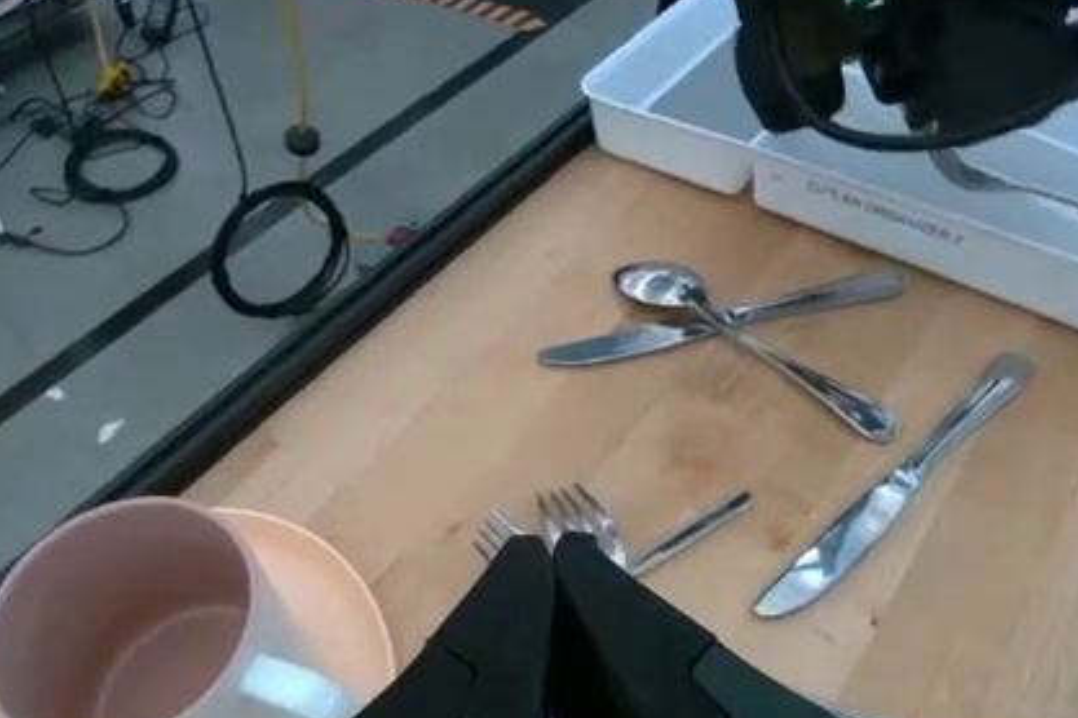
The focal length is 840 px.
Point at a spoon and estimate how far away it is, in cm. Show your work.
Pixel: (660, 285)
Endpoints: (629, 265), (896, 423)
Apparent span = √((896 - 629)² + (423 - 265)²) = 310 px
Real span ≈ 17.0 cm
Distance = focal length · real span / apparent span = 840 · 17.0 / 310 = 46.1 cm
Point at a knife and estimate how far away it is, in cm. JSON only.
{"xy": [838, 548], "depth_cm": 37.1}
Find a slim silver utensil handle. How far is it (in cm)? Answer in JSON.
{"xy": [1004, 378], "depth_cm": 42.4}
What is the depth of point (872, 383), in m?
0.431
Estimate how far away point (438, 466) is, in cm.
42.0
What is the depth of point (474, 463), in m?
0.420
